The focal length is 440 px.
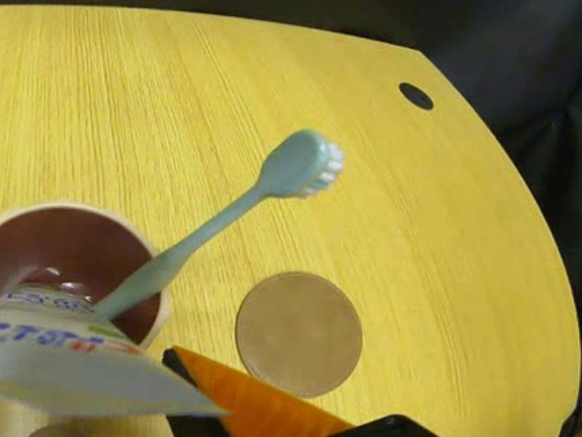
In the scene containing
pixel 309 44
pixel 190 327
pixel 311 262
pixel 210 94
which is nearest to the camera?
pixel 190 327

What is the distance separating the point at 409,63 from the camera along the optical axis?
620 millimetres

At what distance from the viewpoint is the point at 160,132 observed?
1.038 ft

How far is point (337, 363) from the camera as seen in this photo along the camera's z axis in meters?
0.26

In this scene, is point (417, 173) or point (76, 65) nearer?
point (76, 65)

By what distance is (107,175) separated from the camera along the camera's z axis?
10.67 inches

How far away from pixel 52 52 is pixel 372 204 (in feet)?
1.07

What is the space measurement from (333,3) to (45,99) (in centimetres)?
40.9

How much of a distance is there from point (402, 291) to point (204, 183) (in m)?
0.18

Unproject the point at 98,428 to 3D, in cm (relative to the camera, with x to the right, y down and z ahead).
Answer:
(-8.2, 12.3, 18.2)

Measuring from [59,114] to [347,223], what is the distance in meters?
0.24

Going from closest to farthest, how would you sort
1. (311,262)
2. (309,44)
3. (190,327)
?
1. (190,327)
2. (311,262)
3. (309,44)

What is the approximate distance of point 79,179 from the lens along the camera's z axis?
260 millimetres

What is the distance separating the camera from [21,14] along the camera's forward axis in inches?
13.54

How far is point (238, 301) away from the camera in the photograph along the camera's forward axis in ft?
0.86

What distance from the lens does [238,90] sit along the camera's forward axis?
1.263ft

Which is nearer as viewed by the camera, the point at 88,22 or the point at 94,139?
the point at 94,139

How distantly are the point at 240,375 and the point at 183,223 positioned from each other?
0.16 m

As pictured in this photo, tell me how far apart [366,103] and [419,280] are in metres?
0.23

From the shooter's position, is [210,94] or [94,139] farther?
[210,94]

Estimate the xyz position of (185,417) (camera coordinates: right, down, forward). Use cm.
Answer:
(-2.4, 6.8, 11.7)

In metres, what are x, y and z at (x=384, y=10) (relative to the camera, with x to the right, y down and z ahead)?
(0.173, -0.314, 0.563)

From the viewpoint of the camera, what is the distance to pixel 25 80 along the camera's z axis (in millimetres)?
293
